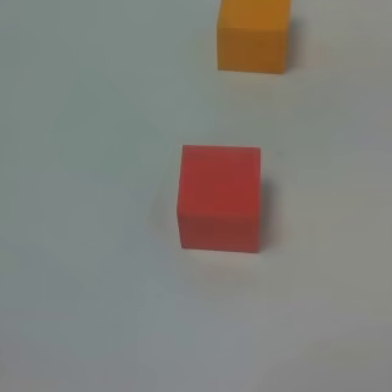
- lateral delta fingertips to the red cube seen at (220, 196)
Options: 6.3 cm left | 6.3 cm right
- 6.3 cm right
- How far ahead of the fingertips is the red cube seen at (220, 196), measured along the gripper's pointing direction?
Options: 22.2 cm | 46.3 cm
- 22.2 cm
- Please report the distance between the lens and the orange cube seen at (254, 23).
Options: 23.1 cm | 6.7 cm | 12.5 cm | 42.8 cm
- 42.8 cm
